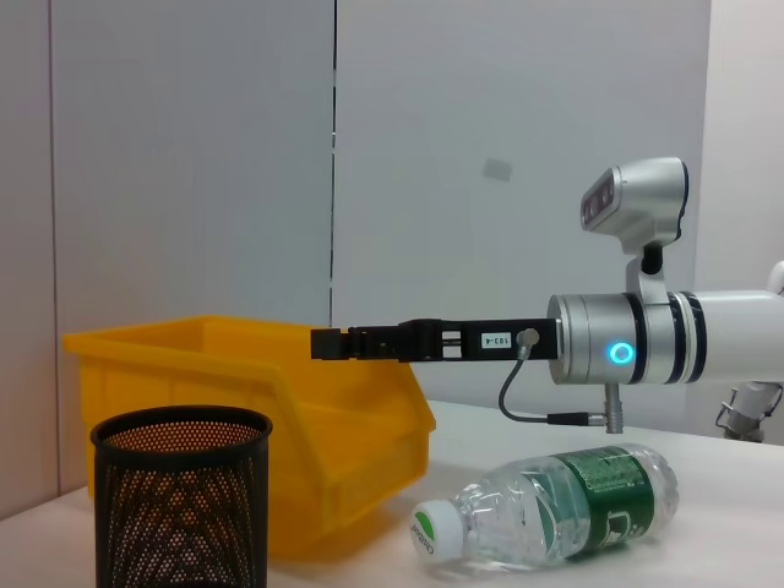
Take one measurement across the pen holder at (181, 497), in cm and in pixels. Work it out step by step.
Actual size ≈ 7.7 cm
Edge pixels: (93, 496), (267, 496)
Apparent size = 267 − 93 = 174 px
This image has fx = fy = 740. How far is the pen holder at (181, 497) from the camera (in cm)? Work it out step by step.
Distance from the camera = focal length × actual size ÷ apparent size = 740 × 7.7 ÷ 174 = 32.7 cm
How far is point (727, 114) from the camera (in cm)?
224.2
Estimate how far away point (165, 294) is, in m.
0.631
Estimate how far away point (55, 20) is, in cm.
51.2
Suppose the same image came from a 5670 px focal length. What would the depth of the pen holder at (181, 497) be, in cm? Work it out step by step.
Distance from the camera = focal length × actual size ÷ apparent size = 5670 × 7.7 ÷ 174 = 250.9 cm
